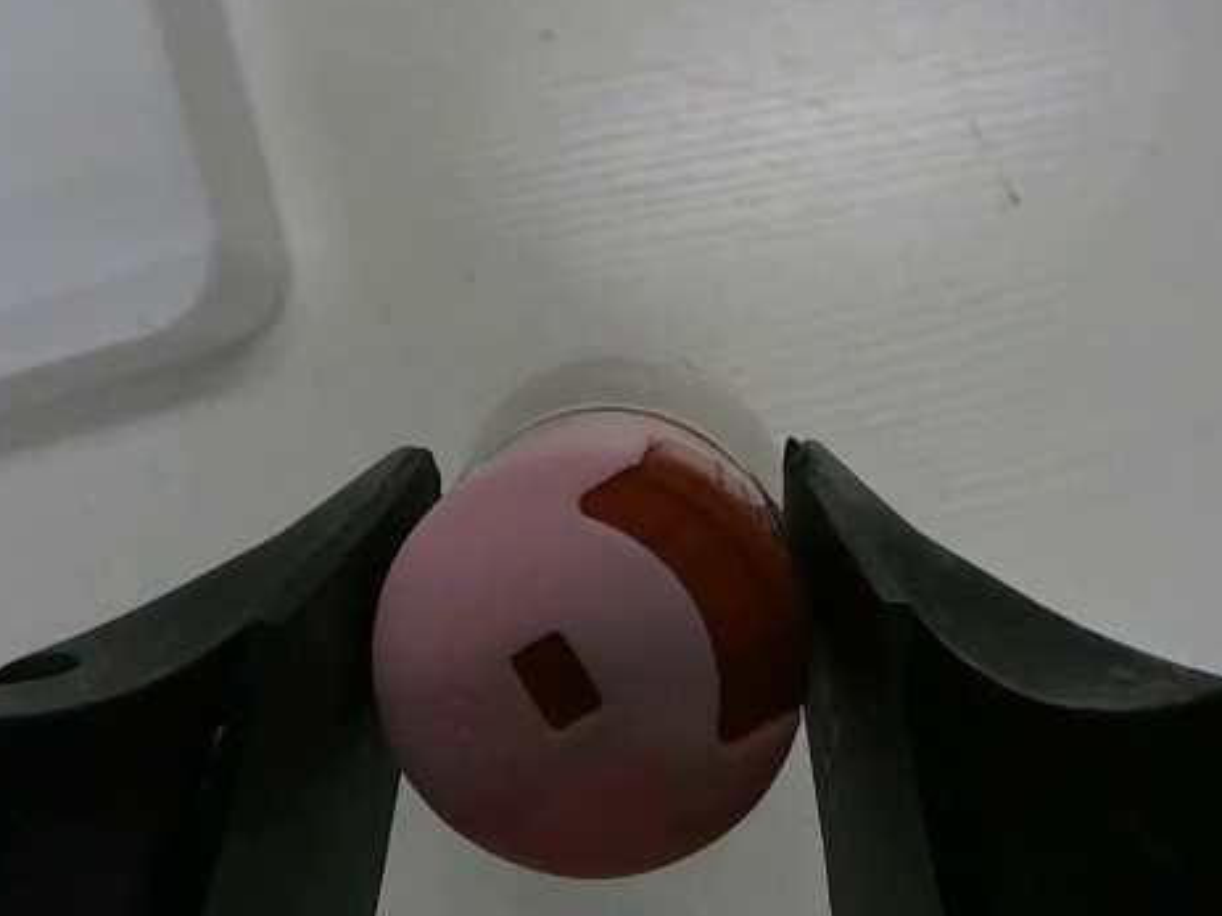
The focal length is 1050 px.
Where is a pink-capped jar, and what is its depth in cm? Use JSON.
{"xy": [587, 706], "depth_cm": 10.8}
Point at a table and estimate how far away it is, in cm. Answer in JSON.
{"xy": [1041, 88], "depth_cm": 25.6}
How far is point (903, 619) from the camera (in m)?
0.084
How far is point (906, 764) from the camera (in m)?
0.078
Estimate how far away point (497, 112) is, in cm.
26.1
